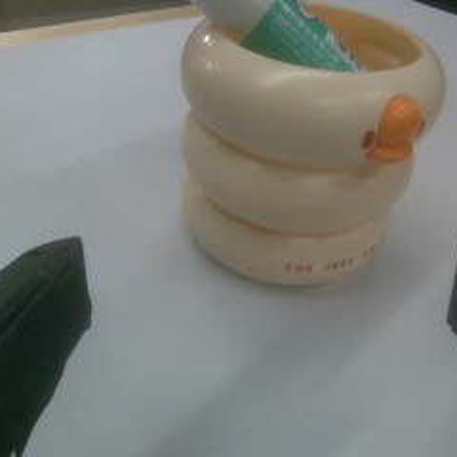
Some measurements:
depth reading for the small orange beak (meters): 0.128
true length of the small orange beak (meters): 0.020
